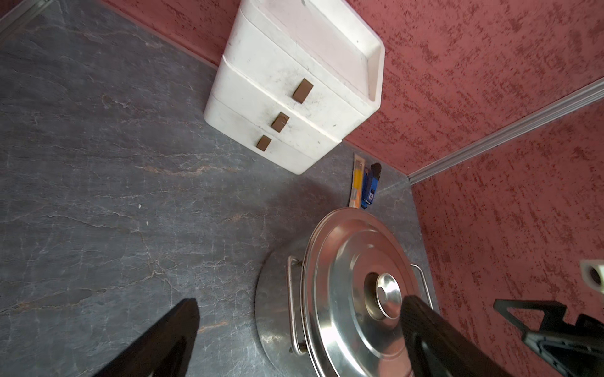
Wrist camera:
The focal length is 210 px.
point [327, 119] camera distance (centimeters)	40.7
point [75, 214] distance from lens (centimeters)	29.3
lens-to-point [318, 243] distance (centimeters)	29.9
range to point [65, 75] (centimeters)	34.6
